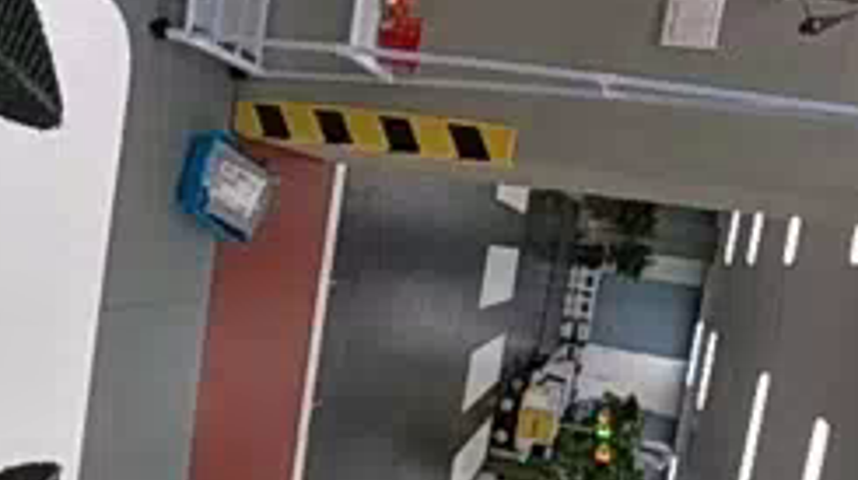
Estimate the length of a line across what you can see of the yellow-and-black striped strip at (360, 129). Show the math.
True span ≈ 79.5 cm
Endpoints: (235, 117), (514, 145)
Span in the image = √((514 − 235)² + (145 − 117)²) = 280 px
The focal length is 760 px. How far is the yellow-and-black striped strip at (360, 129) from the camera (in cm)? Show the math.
Distance from the camera = focal length × true span ÷ span in the image = 760 × 79.5 ÷ 280 = 215.8 cm
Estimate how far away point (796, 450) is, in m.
6.126
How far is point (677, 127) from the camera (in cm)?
176.7
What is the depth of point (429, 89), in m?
1.961
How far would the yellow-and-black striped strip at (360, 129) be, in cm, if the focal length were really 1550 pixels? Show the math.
Distance from the camera = focal length × true span ÷ span in the image = 1550 × 79.5 ÷ 280 = 440.1 cm
